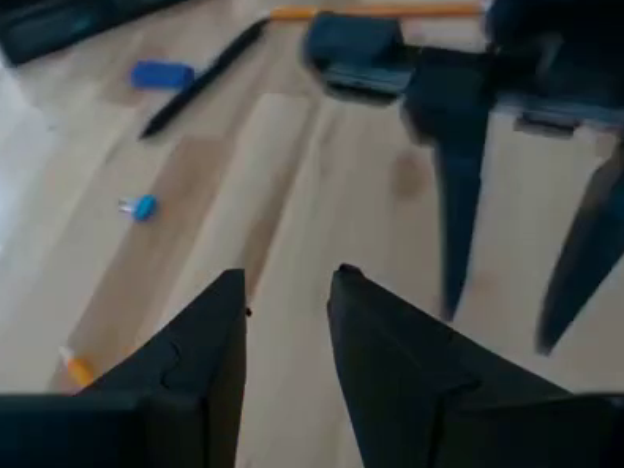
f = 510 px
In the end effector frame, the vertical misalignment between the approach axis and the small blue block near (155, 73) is 18 millimetres up.
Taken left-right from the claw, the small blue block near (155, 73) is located 80 millimetres left.
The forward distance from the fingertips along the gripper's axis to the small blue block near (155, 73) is 289 millimetres.
